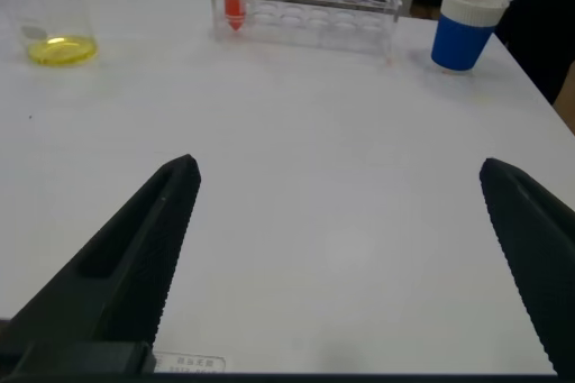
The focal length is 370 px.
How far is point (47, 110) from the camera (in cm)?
35.4
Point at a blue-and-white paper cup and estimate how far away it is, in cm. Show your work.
Position in the image: (474, 7)
Opposite edges: (438, 23), (491, 34)
Apparent size = sqrt((491 - 438)^2 + (34 - 23)^2) = 54 px
Physical size: about 6.4 cm
Distance = focal length * physical size / apparent size = 370 * 6.4 / 54 = 43.9 cm
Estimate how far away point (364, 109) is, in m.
0.405
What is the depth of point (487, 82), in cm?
47.8
